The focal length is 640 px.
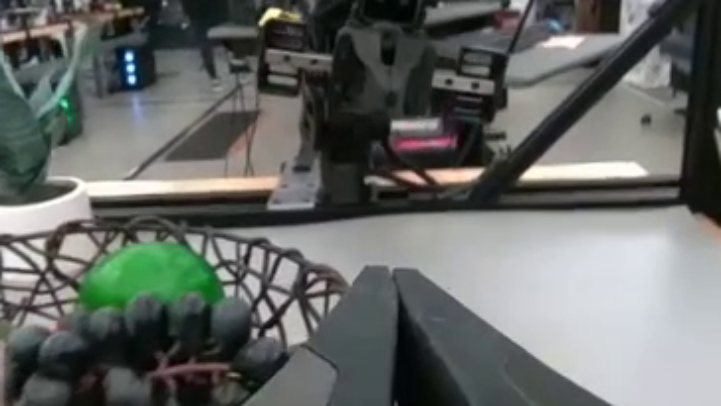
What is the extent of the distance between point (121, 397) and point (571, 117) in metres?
0.531

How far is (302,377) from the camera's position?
6.9cm

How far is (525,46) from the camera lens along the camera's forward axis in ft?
4.652

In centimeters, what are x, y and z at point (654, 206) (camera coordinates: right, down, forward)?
(30.2, 0.4, 67.6)

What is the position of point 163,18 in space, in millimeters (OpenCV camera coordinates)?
(-1863, -1739, 5929)

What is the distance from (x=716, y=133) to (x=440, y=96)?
0.320 meters

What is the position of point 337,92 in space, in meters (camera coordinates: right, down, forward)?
(-0.017, -0.082, 0.472)

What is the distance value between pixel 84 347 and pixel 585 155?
140.09 inches

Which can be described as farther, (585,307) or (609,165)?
(609,165)

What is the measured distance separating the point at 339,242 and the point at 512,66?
2.311 ft

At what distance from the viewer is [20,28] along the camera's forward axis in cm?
512.6

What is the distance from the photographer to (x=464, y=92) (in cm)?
49.4

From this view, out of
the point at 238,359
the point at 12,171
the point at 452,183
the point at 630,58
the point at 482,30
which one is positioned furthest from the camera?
the point at 482,30

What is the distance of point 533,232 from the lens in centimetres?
62.8

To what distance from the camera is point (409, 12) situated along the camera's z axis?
48.3 cm

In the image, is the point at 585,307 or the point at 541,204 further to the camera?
the point at 541,204

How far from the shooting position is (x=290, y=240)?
64.2 cm

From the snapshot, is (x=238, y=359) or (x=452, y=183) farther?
(x=452, y=183)

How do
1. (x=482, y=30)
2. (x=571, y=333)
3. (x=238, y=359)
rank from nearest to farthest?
(x=238, y=359) < (x=571, y=333) < (x=482, y=30)

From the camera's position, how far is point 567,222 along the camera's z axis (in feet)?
2.117

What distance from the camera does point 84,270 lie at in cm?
38.5

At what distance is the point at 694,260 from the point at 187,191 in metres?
0.537

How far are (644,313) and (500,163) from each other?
0.764 ft
